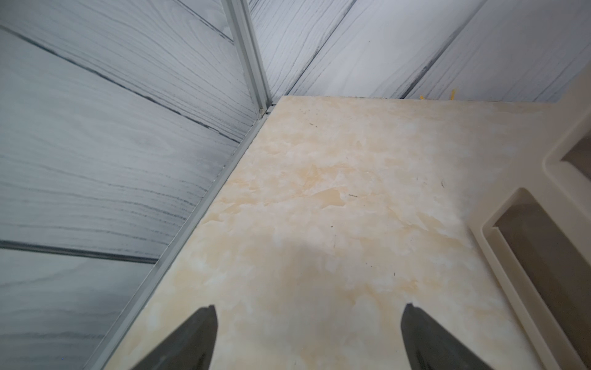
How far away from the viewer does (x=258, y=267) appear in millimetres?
212

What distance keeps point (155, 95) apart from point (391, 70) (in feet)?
1.166

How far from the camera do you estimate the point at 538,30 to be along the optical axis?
26.6 centimetres

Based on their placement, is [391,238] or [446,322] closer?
[446,322]

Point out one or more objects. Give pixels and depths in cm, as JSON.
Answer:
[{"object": "beige marbled tabletop", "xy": [320, 192], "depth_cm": 25.8}]

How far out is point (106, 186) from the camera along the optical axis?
8.77 inches

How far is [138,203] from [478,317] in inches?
14.40

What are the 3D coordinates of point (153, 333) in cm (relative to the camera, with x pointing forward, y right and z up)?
(18.7, -13.5, -11.6)

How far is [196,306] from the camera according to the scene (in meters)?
0.196

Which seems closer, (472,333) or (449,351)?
(449,351)

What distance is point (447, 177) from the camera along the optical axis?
0.246 metres

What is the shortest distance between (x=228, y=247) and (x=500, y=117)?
40.3cm

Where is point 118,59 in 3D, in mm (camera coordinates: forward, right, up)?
(219, -196, 135)

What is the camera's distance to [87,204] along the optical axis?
8.23 inches

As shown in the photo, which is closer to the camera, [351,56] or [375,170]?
[375,170]

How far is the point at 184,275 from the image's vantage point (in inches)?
8.51

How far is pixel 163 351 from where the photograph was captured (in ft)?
0.214

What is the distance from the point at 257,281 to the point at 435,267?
167 millimetres
